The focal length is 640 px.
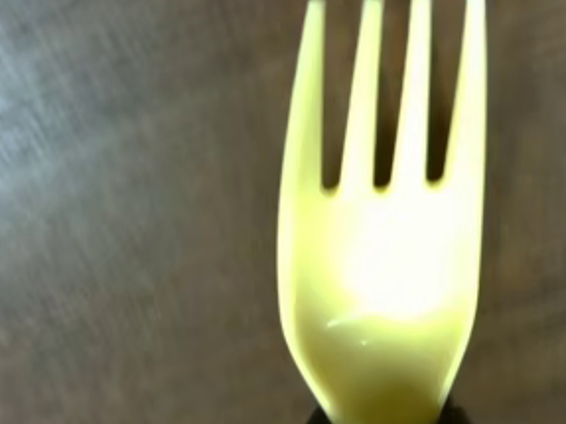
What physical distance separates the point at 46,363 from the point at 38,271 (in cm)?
1.6

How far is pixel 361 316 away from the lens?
0.079 m

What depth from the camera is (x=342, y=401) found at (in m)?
0.081

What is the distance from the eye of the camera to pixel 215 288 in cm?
9.0

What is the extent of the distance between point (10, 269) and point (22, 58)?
0.029 metres

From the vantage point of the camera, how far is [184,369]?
0.318ft

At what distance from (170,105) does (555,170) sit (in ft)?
0.156

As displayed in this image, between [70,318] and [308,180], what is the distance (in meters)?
0.041

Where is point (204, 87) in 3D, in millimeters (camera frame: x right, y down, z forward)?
(-9, -15, 78)

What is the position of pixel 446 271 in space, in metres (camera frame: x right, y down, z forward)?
(0.020, 0.007, 0.077)

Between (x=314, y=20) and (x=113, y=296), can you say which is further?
(x=113, y=296)

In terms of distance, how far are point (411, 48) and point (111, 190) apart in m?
0.042

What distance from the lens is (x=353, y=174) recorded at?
0.250 ft

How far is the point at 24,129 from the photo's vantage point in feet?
0.274

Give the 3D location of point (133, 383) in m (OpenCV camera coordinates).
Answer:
(-0.021, 0.025, 0.099)

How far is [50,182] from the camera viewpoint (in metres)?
0.086

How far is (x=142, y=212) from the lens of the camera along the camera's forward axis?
0.283 ft

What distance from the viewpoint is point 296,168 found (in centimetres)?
7.8

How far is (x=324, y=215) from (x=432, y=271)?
0.59 inches
